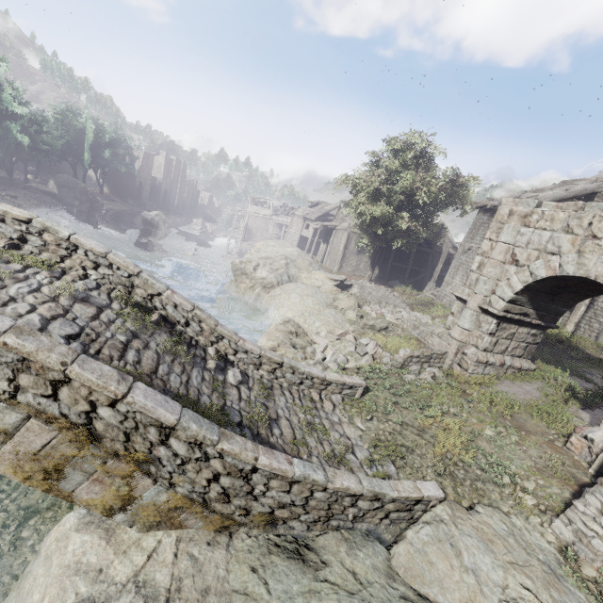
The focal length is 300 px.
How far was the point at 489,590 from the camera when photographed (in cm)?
469

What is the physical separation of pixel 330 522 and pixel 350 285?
20.2 m

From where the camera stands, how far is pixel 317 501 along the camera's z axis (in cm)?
532

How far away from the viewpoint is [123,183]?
200 ft

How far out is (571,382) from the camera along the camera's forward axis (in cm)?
984

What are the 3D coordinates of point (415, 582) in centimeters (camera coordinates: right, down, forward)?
(181, 449, 481)

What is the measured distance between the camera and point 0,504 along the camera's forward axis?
18.1 ft

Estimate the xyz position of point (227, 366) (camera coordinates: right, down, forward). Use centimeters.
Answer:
(-191, 167, 780)

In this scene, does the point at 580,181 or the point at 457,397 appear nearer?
the point at 457,397

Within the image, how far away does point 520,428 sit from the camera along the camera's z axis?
8344mm

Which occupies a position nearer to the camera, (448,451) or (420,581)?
(420,581)

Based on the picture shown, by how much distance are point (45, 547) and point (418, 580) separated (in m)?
5.74

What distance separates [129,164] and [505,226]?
6432cm

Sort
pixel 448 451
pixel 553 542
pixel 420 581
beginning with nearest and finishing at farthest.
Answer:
pixel 420 581 → pixel 553 542 → pixel 448 451

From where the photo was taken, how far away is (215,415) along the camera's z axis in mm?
5625

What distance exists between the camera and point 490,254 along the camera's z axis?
10734 millimetres

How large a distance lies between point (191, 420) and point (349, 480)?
10.1 ft

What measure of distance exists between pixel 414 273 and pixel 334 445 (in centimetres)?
3111

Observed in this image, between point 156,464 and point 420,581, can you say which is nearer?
point 156,464

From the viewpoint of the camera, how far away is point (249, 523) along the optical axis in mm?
5055

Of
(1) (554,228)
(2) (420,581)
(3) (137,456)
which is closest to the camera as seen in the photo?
(3) (137,456)

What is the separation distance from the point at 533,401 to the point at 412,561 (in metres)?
7.22

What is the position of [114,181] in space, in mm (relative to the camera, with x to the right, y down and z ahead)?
(-37781, -24267, 60906)
